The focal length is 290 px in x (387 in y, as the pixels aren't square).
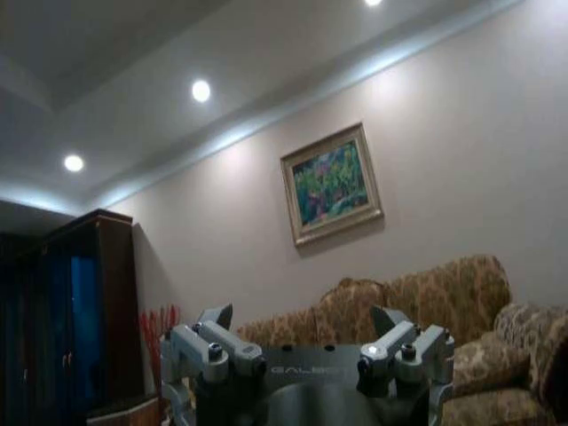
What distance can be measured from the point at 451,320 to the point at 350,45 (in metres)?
1.89

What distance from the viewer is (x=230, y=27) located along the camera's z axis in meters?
2.15

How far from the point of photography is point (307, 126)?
2758 mm

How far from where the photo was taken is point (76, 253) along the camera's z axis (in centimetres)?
290.6

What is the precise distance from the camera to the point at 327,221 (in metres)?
2.57

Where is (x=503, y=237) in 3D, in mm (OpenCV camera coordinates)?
(1626, 111, 2140)

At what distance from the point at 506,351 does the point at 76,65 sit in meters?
3.15

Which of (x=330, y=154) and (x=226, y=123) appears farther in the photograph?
(x=226, y=123)

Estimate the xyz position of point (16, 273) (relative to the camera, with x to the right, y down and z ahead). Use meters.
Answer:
(-2.975, 0.466, 3.165)

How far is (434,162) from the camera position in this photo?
2.36 m

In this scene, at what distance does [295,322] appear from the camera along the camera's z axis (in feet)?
7.43

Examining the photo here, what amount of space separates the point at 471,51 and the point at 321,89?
1.27 metres

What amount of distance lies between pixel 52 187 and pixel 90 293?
115.6 cm

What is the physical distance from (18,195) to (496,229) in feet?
14.34

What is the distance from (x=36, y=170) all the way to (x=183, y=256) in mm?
1638

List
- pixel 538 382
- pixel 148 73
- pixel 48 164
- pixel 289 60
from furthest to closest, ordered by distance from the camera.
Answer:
pixel 48 164, pixel 289 60, pixel 148 73, pixel 538 382

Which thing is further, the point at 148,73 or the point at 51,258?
the point at 51,258

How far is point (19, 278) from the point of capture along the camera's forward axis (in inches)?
123.47

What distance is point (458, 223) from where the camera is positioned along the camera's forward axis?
2.25 m

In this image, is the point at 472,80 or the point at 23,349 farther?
the point at 23,349

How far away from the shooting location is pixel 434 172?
2352 mm

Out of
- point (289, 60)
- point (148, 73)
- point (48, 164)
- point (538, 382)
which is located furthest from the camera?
point (48, 164)

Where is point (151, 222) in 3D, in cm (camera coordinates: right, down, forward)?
(-149.5, 3.9, 319.1)
